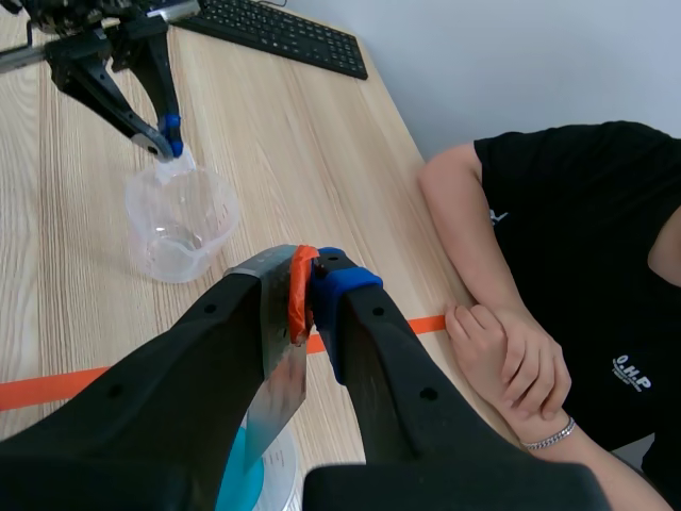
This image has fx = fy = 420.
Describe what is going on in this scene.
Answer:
A gripper is in the foreground above a light wooden table, and a second robot gripper is reaching to a clear plastic cup. A keyboard lies at the far edge of the table. A person in a T-shirt sits at the side with their arms on the table.
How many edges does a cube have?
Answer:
A cube has 12 edges.
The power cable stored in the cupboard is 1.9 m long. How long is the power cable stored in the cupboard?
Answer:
The power cable in the cupboard is 1.9 m long.
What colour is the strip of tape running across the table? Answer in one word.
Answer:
Orange
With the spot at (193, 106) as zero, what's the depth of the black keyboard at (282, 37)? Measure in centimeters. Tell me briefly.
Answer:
16.7 cm farther.
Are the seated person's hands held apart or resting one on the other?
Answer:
The person's hands are resting one on the other.
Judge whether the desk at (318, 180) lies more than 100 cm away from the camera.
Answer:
no
